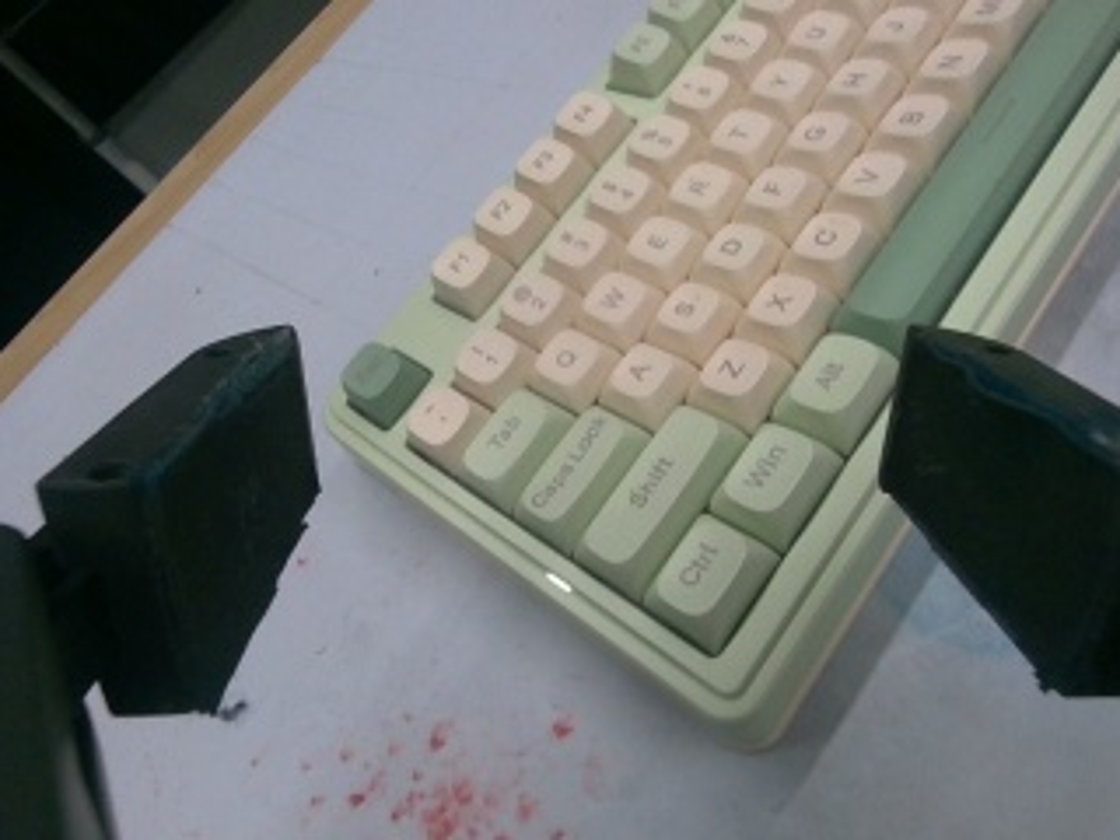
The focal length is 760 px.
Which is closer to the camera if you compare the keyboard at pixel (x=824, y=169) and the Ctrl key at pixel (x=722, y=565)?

The Ctrl key

